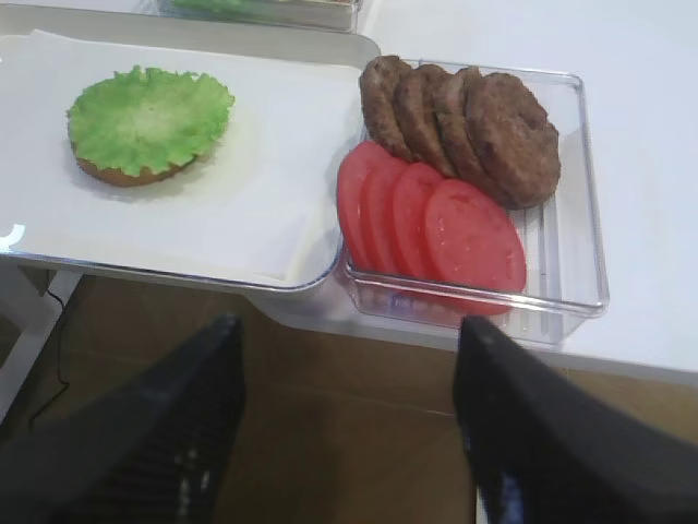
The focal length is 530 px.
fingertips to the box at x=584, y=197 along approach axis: 198 mm
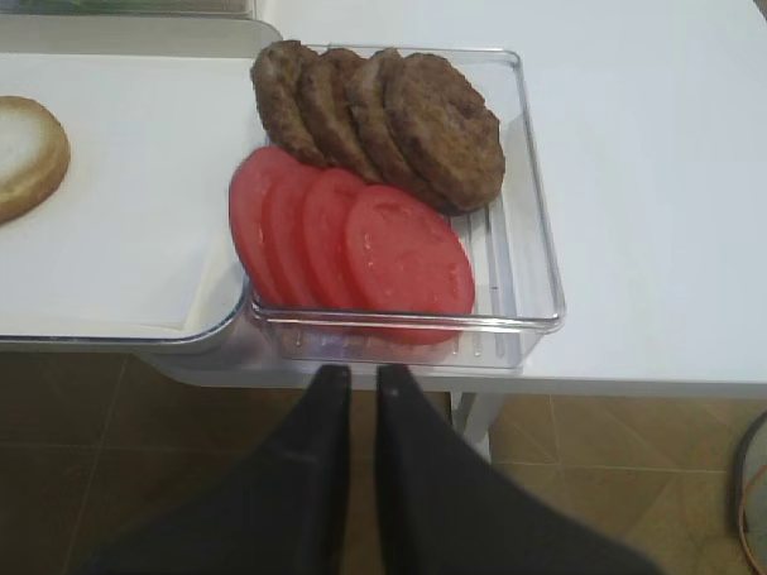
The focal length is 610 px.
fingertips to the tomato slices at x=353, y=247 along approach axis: 156 mm
